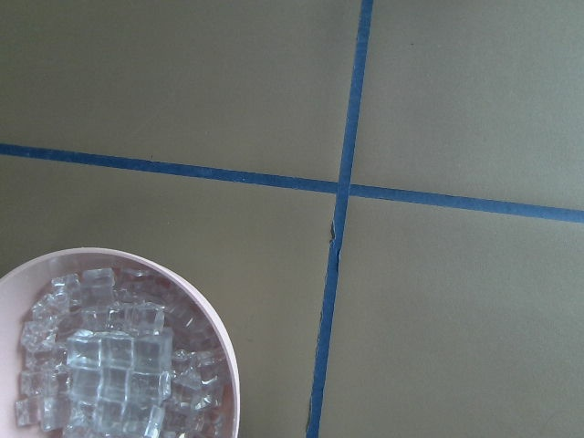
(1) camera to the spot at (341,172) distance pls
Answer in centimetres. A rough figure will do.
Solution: 37 cm, roughly.
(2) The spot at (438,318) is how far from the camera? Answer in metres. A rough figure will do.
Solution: Looks like 0.36 m.
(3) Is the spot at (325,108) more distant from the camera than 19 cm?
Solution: yes
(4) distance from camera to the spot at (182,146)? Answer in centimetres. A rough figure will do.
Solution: 38 cm, roughly.
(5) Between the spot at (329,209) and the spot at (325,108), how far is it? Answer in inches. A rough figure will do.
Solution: I get 4 in.
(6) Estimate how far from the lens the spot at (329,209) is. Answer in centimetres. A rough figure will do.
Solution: The spot at (329,209) sits about 37 cm away.
